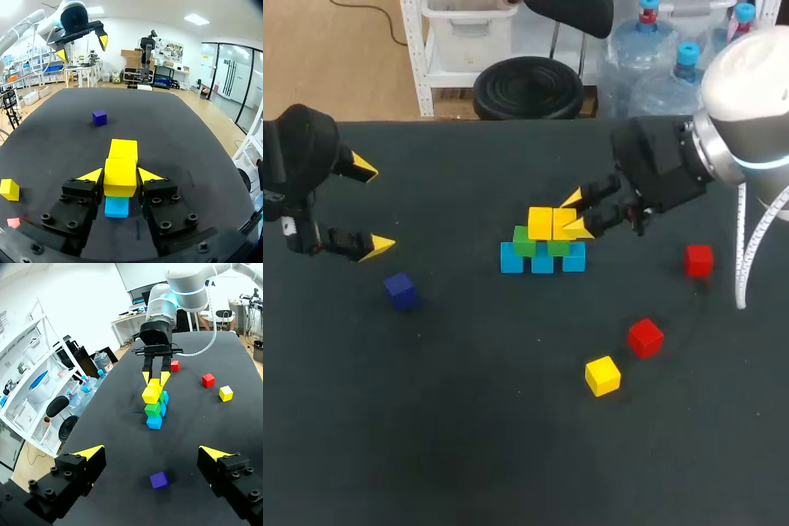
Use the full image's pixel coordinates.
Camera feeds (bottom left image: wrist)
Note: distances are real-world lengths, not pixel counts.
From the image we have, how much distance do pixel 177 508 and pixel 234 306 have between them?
3.163 m

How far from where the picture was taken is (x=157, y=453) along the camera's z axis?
28.3 cm

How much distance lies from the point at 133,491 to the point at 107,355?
2.208 meters

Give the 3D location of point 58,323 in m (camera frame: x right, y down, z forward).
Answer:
(-1.344, -1.252, 1.760)

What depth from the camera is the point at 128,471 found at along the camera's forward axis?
10.86 inches

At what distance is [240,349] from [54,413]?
5.085 feet

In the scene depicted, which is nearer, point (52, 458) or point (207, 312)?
point (52, 458)

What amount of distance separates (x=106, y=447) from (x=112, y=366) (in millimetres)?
2039

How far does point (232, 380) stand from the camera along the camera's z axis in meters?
0.326

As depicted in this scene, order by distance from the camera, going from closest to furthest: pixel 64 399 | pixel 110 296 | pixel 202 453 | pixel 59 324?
pixel 202 453 < pixel 64 399 < pixel 59 324 < pixel 110 296

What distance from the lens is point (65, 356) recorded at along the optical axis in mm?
1764

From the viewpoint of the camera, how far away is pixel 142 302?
2.690 meters

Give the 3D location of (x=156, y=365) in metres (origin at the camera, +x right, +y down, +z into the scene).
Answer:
(0.106, -0.128, 0.546)

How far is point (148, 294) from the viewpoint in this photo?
7.136ft

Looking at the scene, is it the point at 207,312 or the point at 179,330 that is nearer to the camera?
the point at 207,312

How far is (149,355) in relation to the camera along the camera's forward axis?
1.099 feet

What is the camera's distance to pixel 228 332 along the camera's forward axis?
0.545 m

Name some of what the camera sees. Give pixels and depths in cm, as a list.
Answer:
- purple cube (159,480): 20.9 cm
